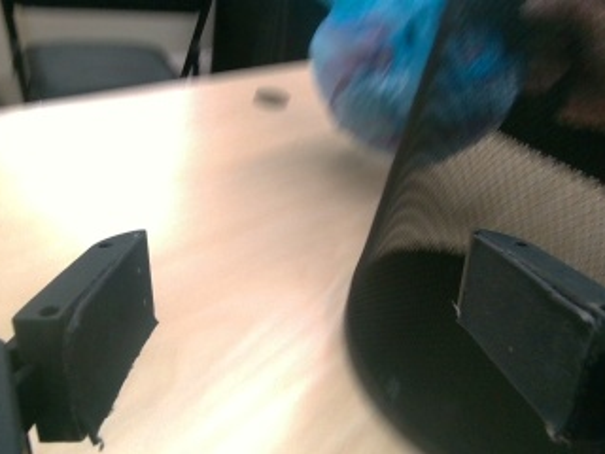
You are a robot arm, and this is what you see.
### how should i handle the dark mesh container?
grip it gently by the rim so the thin mesh doesn't bend.

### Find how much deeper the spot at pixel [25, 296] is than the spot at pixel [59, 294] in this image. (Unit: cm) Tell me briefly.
18.8 cm, approximately.

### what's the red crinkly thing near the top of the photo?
it's blue, not red

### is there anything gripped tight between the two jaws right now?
doesn't look like it, the jaws are wide open

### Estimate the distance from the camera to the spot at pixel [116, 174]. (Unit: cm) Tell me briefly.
About 36.9 cm.

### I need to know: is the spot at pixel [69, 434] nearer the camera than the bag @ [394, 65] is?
Yep

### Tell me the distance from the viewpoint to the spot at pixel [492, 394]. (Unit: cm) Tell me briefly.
Approximately 26.4 cm.

